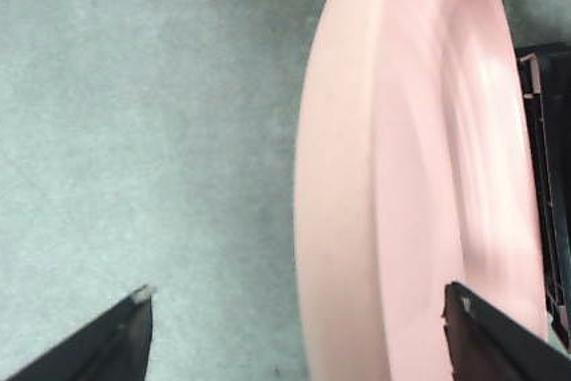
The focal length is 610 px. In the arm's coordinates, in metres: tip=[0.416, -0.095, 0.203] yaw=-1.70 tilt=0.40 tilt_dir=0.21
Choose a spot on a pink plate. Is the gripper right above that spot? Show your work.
Pink plate: pixel (445, 130)
Where the gripper would land: (305, 304)
Offset right in the picture ≈ 0.039 m
Offset up in the picture ≈ 0.042 m
Picture right, in the arm's axes = (cos(yaw), sin(yaw)) = (cos(-1.70), sin(-1.70)) = (-0.129, -0.992)
Picture up, in the arm's axes = (-sin(yaw), cos(yaw)) = (0.992, -0.129)
Move = offset right · picture right + offset up · picture up = 0.039 · (-0.129, -0.992) + 0.042 · (0.992, -0.129) = (0.037, -0.044) m
Goal = tip + move = (0.416, -0.095) + (0.037, -0.044) = (0.453, -0.139) m
Distance to move = √(0.037² + (-0.044)²) = 0.057 m
Lined up (within 0.02 m)? 0.057 ≥ 0.02, so no
